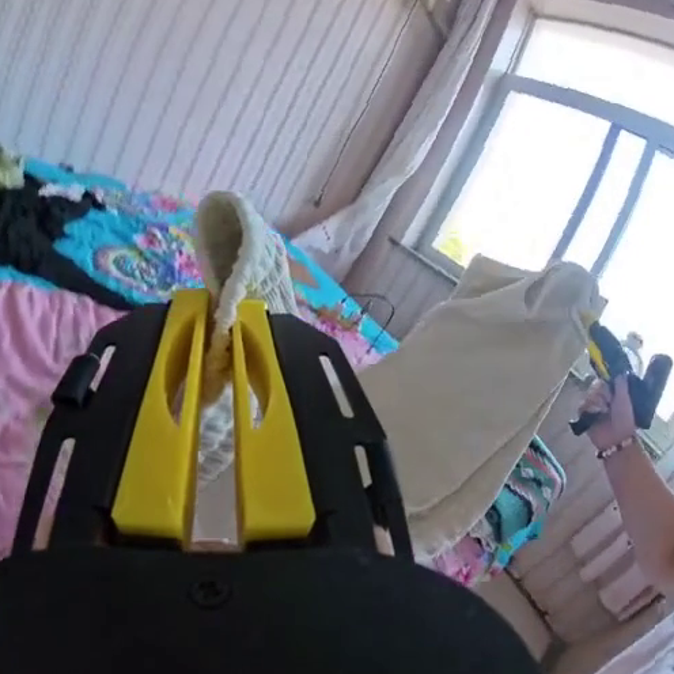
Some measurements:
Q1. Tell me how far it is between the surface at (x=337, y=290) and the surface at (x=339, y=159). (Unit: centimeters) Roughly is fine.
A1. ~122 cm

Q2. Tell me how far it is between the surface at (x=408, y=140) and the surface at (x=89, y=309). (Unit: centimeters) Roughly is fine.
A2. ~272 cm

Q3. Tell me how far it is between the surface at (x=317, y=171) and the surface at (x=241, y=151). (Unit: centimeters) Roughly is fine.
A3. ~68 cm

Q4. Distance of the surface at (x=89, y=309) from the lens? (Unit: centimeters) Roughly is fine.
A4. ~90 cm

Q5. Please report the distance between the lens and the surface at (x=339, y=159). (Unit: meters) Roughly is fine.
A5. ~2.90 m

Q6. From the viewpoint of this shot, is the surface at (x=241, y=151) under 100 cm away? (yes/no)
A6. no

